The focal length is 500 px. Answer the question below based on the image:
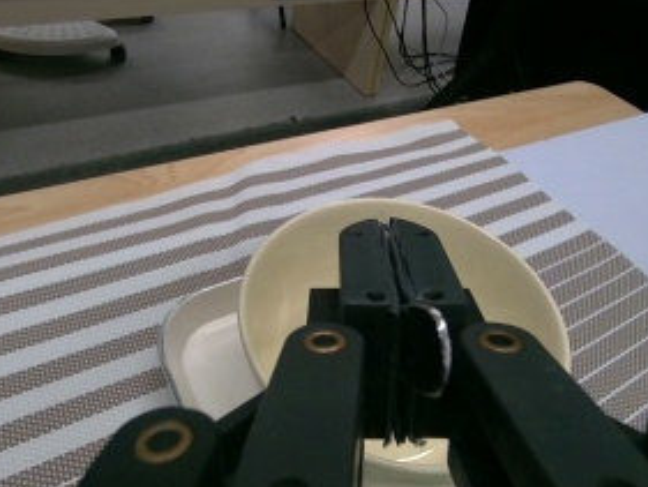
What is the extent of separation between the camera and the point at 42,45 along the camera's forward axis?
4.789 feet

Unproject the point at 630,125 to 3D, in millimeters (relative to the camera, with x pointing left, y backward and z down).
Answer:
(-285, -455, -109)

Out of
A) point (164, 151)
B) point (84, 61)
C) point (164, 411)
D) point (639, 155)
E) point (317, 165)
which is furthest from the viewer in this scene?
point (84, 61)

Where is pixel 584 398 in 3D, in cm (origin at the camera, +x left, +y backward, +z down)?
(-3.2, -6.0, 1.9)

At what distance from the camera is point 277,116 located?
151.1 cm

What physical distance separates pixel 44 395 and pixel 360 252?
0.601 feet

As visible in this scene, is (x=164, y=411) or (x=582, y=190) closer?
(x=164, y=411)

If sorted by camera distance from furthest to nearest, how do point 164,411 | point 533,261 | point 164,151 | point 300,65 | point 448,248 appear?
point 300,65
point 164,151
point 533,261
point 448,248
point 164,411

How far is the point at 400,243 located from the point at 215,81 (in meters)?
1.631

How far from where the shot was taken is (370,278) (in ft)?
0.290

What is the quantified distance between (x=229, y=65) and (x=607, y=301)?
5.288ft

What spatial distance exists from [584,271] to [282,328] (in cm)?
20.7

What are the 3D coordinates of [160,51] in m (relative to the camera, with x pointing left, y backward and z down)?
(0.559, -1.700, -0.655)

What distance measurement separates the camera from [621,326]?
0.281 m

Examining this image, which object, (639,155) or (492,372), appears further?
(639,155)

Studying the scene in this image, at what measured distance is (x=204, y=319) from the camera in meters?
0.247

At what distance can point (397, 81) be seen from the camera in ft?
5.727

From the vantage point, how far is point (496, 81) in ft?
4.663

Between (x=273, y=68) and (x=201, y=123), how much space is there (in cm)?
42.7

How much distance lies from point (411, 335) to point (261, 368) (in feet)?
0.312

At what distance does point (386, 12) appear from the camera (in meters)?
1.470

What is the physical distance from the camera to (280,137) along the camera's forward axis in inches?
56.46

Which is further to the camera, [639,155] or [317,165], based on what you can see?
[639,155]
